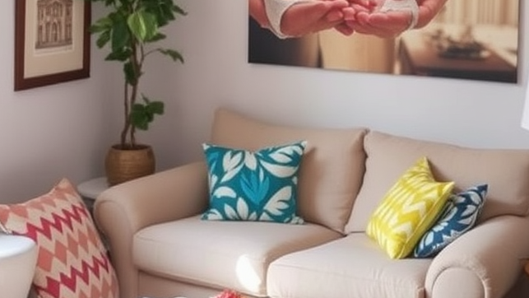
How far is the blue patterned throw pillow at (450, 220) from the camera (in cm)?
416.8
